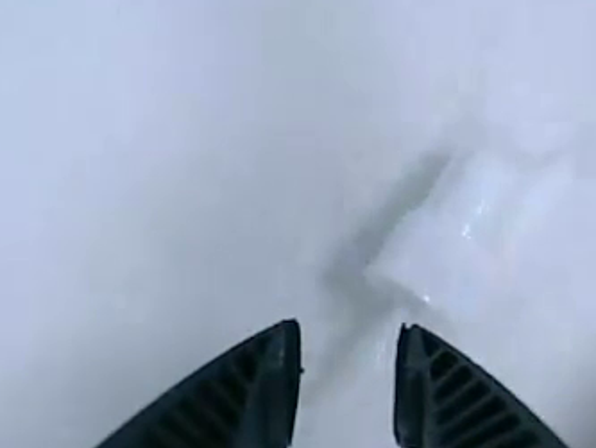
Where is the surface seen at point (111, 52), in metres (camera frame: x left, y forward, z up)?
(0.050, 0.228, 0.046)

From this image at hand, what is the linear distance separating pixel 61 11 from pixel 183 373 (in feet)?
0.368

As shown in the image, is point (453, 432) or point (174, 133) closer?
point (453, 432)

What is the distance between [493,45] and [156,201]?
95mm

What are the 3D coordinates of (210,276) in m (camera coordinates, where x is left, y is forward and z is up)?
(0.021, 0.197, -0.013)

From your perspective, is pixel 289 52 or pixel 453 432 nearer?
pixel 453 432

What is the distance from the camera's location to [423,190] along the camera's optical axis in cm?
19.6

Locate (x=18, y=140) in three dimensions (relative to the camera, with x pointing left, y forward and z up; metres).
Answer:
(0.074, 0.223, 0.022)

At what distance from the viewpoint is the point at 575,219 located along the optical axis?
0.186 meters

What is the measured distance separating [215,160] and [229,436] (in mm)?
110

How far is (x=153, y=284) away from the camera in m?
0.200

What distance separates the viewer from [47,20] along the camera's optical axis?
0.236 m

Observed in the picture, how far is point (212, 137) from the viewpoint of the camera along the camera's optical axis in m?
0.212

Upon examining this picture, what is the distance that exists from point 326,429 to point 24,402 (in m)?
0.073

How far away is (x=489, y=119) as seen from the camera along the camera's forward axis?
20.1 cm

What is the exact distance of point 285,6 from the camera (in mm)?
224

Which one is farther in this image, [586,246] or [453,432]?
[586,246]

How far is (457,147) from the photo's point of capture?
0.654 ft

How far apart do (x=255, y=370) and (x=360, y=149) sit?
0.294 feet

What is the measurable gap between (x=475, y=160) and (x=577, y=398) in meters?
0.062

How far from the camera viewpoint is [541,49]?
207 millimetres
